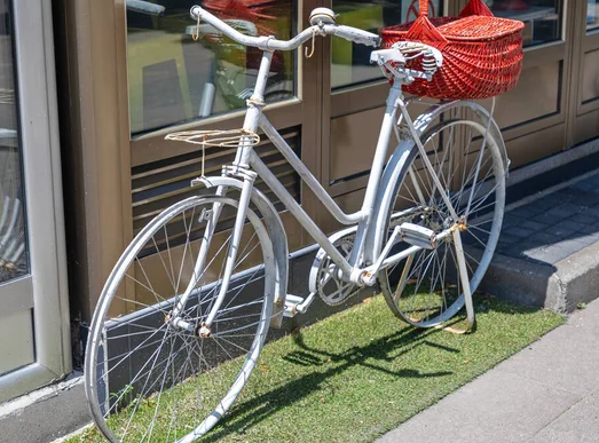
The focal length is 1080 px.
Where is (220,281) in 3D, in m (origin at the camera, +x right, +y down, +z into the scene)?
(-0.32, 0.24, 4.36)

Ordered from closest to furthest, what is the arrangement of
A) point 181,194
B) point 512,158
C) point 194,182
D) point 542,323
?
point 194,182 → point 181,194 → point 542,323 → point 512,158

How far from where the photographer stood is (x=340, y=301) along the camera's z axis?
4.52 metres

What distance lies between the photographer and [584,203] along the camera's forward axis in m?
6.49

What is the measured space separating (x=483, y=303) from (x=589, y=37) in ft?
8.44

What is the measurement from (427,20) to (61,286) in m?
1.79

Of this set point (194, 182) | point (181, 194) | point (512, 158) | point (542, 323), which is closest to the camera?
point (194, 182)

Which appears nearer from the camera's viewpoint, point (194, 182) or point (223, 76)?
point (194, 182)

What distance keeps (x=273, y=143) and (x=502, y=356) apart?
1.45 meters

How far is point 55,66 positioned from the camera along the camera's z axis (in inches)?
151

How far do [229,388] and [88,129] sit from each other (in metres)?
1.22

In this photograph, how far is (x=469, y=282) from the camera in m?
5.28

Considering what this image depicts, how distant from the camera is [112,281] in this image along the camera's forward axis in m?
3.48

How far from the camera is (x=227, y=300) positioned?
15.2 ft

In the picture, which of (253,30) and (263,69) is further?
(253,30)

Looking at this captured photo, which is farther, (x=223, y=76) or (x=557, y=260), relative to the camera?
(x=557, y=260)

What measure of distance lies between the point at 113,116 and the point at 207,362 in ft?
3.91

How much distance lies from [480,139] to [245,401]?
7.69 feet

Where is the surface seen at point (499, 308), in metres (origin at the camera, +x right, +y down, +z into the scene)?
(1.00, 0.43, 5.37)

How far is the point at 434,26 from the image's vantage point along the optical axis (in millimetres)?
4442

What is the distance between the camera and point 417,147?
4645 mm

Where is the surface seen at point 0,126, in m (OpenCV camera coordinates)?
(-1.05, -0.33, 3.77)

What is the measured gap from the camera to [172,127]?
427 cm
